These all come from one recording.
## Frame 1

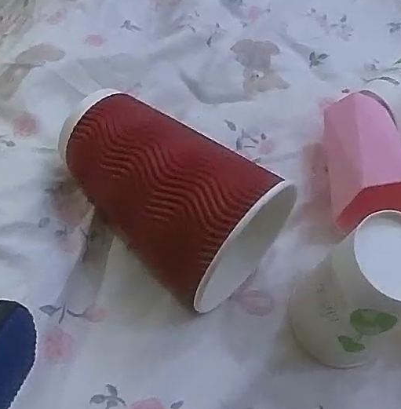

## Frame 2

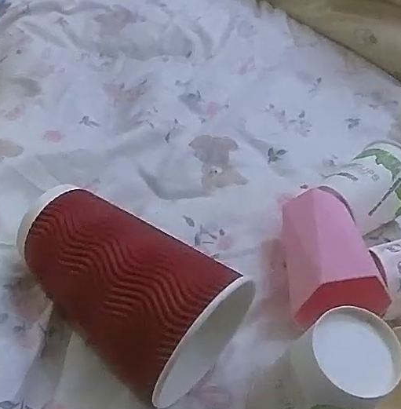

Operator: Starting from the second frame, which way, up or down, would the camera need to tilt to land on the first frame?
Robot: Down.
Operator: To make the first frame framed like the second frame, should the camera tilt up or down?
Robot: Up.
